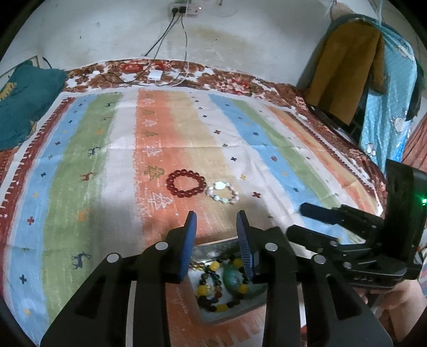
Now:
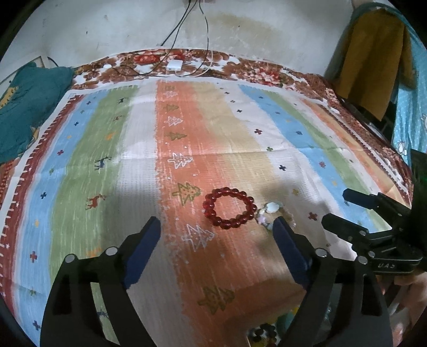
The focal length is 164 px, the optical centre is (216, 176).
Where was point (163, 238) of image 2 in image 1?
[135, 200]
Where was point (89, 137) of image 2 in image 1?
[82, 132]
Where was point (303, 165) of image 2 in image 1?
[253, 158]
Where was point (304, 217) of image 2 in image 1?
[248, 195]
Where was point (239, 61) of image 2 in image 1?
[213, 72]
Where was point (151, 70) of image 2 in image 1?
[134, 78]
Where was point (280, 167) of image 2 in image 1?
[232, 158]
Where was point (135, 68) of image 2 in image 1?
[120, 76]
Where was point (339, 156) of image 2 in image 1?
[294, 153]
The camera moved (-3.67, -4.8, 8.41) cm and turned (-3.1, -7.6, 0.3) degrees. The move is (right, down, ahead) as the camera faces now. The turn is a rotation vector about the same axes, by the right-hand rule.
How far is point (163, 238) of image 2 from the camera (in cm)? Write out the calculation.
In image 1: (135, 200)
Lens distortion: too large to triangulate
Estimated depth ~ 18.2 cm
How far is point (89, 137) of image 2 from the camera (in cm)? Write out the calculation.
In image 1: (82, 132)
Lens distortion: too large to triangulate
Estimated depth ~ 27.2 cm
